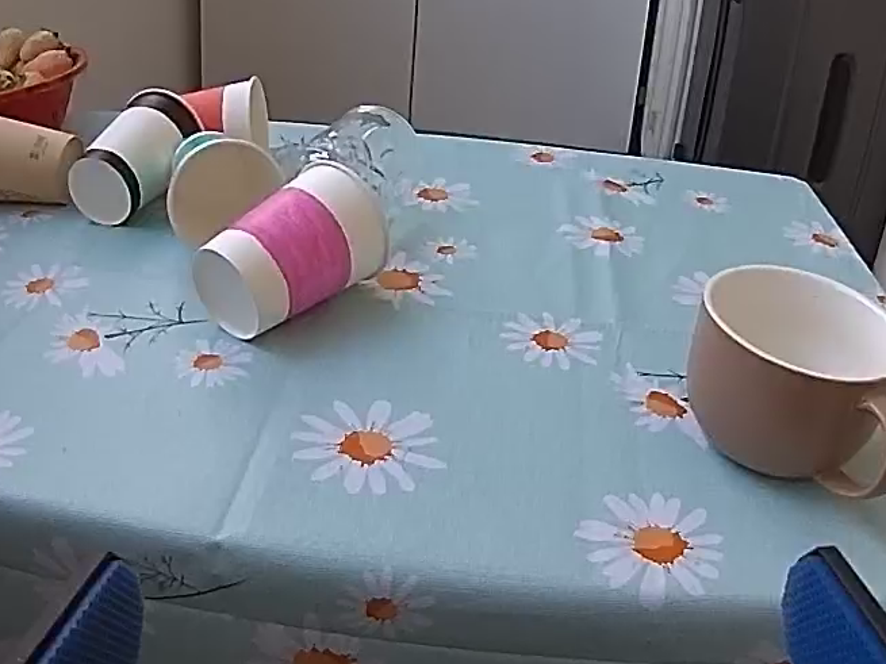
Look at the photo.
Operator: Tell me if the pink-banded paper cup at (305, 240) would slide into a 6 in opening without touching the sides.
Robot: yep
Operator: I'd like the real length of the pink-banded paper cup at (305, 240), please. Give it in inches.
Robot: 4.3
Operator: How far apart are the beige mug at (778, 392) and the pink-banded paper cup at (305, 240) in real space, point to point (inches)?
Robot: 9.5
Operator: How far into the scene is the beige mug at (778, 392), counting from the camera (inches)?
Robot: 12.7
